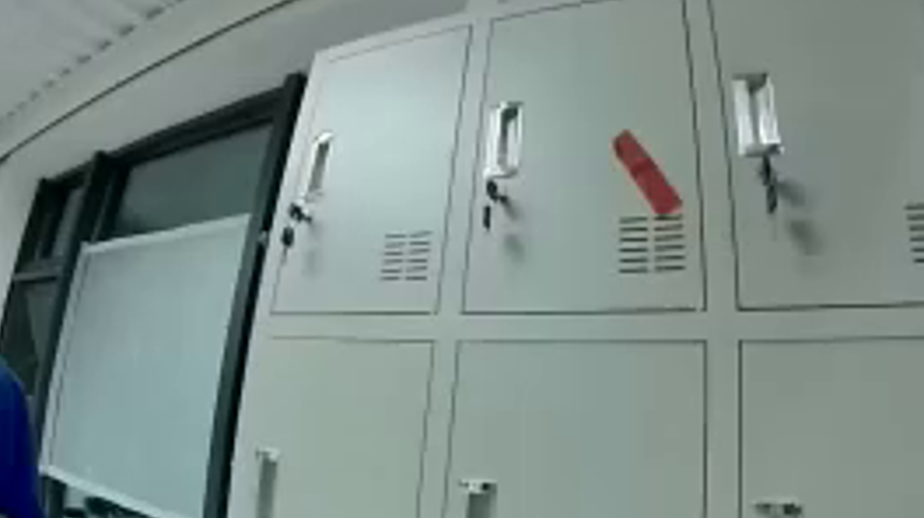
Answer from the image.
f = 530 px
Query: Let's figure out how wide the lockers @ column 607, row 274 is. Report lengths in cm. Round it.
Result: Just about 24 cm.
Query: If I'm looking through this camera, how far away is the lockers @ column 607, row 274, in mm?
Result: Estimated at 521 mm.
